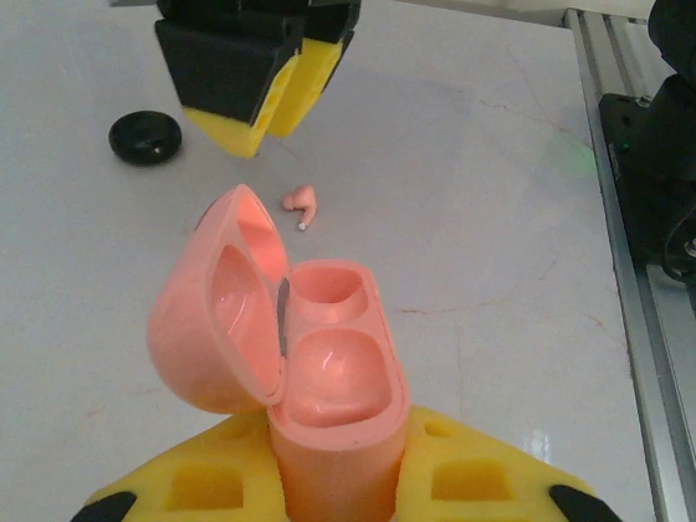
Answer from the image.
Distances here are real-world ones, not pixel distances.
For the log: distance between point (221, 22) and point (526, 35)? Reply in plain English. Looks like 0.426 m.
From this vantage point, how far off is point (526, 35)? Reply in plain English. The camera is 0.520 m from point (526, 35).
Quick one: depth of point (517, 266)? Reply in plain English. I'd say 0.302 m.
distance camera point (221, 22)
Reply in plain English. 0.200 m or so.
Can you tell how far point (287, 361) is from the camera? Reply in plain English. Depth: 0.080 m.
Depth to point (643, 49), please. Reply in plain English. Roughly 0.518 m.
